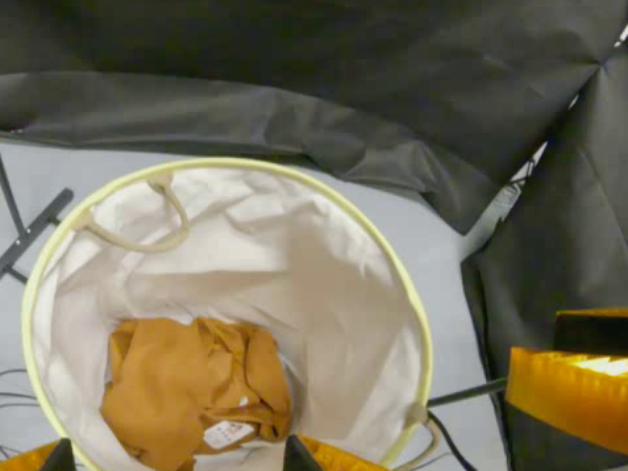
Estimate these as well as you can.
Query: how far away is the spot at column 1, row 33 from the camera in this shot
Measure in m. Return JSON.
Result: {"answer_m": 0.575}
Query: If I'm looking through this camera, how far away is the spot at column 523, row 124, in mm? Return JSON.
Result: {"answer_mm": 902}
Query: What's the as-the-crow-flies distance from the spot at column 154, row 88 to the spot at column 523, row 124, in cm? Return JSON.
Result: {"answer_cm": 85.2}
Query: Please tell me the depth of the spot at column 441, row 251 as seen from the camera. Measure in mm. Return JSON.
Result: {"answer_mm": 1094}
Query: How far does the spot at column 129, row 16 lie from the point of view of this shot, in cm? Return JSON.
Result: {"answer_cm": 64.0}
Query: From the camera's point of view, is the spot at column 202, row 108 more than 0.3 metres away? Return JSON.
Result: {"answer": true}
